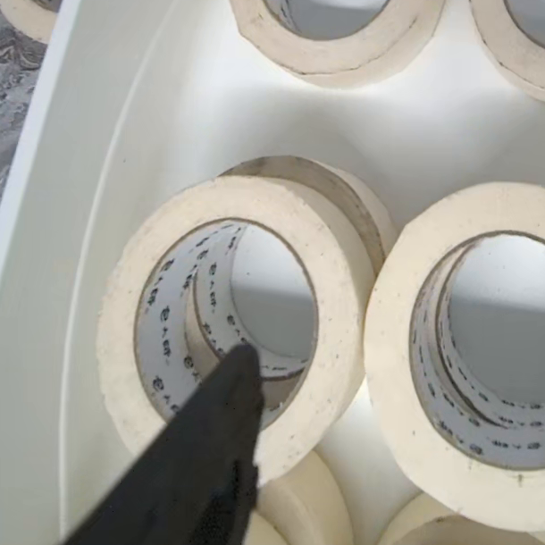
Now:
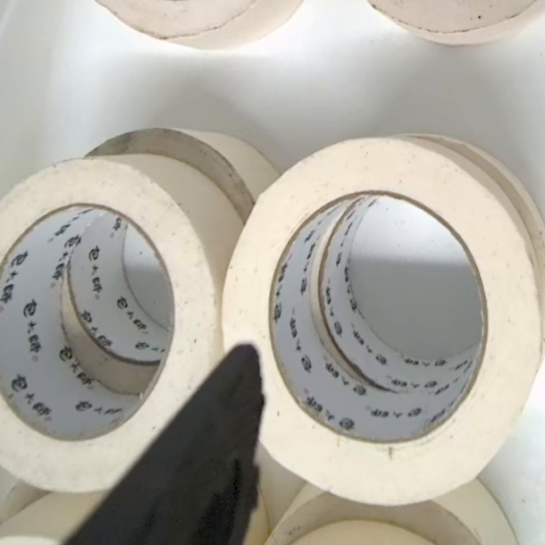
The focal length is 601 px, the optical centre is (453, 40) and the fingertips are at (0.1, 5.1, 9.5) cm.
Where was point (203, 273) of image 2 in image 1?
[348, 293]
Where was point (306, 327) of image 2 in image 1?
[427, 356]
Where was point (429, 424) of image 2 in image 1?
out of view
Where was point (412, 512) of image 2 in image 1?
out of view
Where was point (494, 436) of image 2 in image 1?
out of view
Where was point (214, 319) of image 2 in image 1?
[357, 338]
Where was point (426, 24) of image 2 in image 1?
out of view
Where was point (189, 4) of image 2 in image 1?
[328, 45]
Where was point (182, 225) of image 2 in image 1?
[331, 246]
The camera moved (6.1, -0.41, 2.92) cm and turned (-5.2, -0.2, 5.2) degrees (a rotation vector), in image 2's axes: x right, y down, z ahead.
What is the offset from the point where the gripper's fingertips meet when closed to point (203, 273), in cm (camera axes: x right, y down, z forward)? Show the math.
In image 1: (348, 293)
Lens distortion: small
With the camera's turn undone = (348, 293) rotated by (5.2, 0.2, -5.2) degrees = (374, 239)
Shift in x = 374 - 203 = 171 px
Pixels from centre = 374 - 453 = -79 px
Depth = (focal length * move right - pixels from centre * move ahead) / shift = (601 * 6.1 - (-79) * 2.92) / 171 = (3666.1 - (-230.68)) / 171 = 3896.78 / 171 = 22.8 cm
Right of the camera ≈ -9.5 cm
Down from the camera ≈ 8.3 cm
Offset = (right, down, depth) - fingertips = (-9.5, 8.3, 22.8) - (0.1, 5.1, 9.5) = (-9.6, 3.2, 13.3) cm
Is that point where the fingertips would close? no
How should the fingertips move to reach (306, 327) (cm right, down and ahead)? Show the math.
In image 1: (427, 356)
Lens distortion: small
With the camera's turn undone = (427, 356) rotated by (5.2, 0.2, -5.2) degrees = (455, 290)
Shift in x = 455 - 306 = 149 px
Pixels from centre = 455 - 453 = 2 px
Depth = (focal length * move right - pixels from centre * move ahead) / shift = (601 * 6.1 - 2 * 2.92) / 149 = (3666.1 - 5.84) / 149 = 3660.26 / 149 = 24.6 cm
Right of the camera ≈ -6.0 cm
Down from the camera ≈ 11.0 cm
Offset = (right, down, depth) - fingertips = (-6.0, 11.0, 24.6) - (0.1, 5.1, 9.5) = (-6.1, 5.9, 15.1) cm
Is that point where the fingertips would close? no
